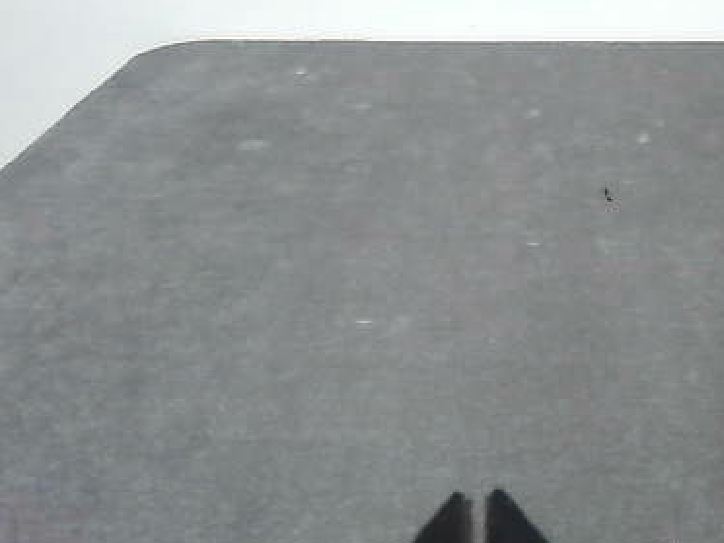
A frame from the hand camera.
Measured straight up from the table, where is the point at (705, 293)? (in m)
0.000 m

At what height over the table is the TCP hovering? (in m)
0.118 m

